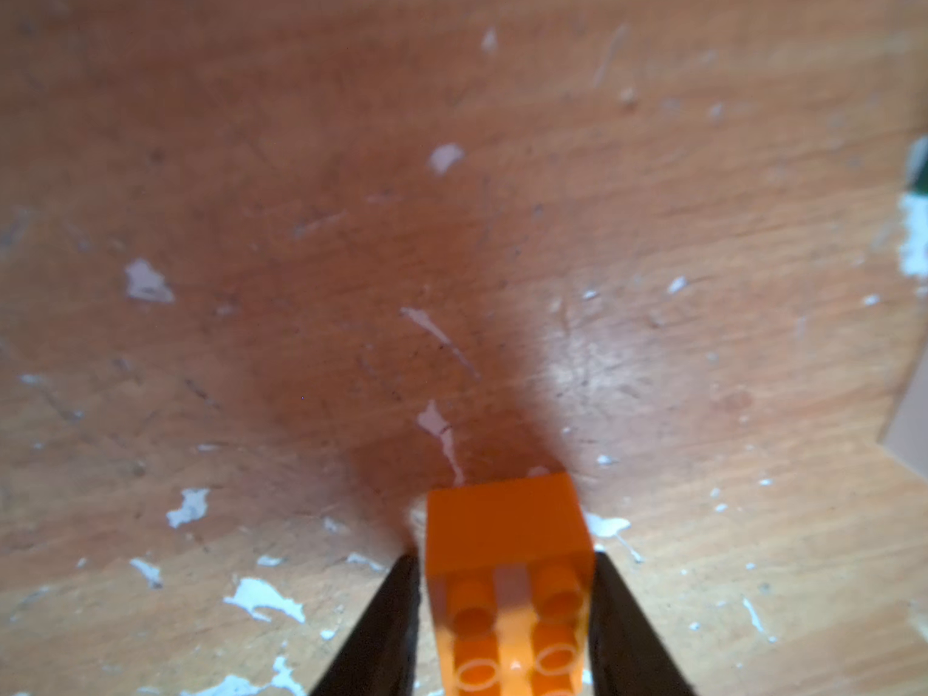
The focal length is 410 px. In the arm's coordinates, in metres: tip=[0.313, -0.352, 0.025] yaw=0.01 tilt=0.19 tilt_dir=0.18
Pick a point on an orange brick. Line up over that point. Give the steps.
Orange brick: pixel (505, 534)
Spot straight below the gripper: (501, 576)
Offset right in the image ≈ 0.000 m
Offset up in the image ≈ 0.020 m
Image right, in the arm's axes = (cos(yaw), sin(yaw)) = (cos(0.01), sin(0.01)) = (1.000, 0.010)
Image up, in the arm's axes = (-sin(yaw), cos(yaw)) = (-0.010, 1.000)
Move = offset right · image right + offset up · image up = 0.000 · (1.000, 0.010) + 0.020 · (-0.010, 1.000) = (0.000, 0.020) m
Target = tip + move = (0.313, -0.352) + (0.000, 0.020) = (0.313, -0.332) m
Distance to move = √(0.000² + 0.020²) = 0.02000 m
Lined up to begin with (within 0.02 m)? 0.02000 ≥ 0.02, so no
